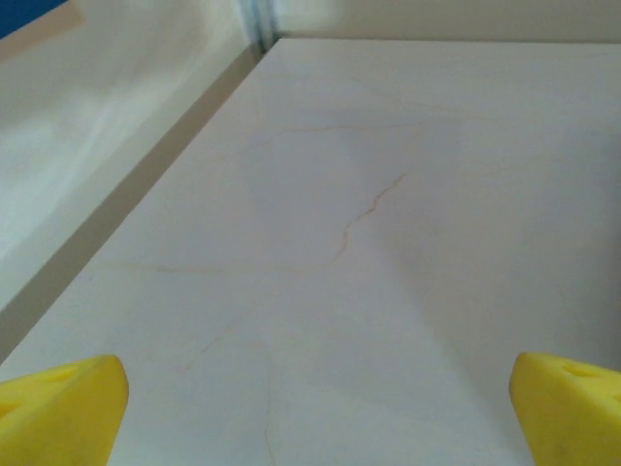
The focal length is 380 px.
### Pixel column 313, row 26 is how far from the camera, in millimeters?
Approx. 499 mm

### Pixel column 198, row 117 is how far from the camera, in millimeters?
Approx. 408 mm

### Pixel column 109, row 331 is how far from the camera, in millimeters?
Approx. 249 mm

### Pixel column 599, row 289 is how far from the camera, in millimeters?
Approx. 215 mm

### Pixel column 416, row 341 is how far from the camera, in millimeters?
Approx. 213 mm

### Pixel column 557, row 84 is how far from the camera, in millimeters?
Approx. 347 mm

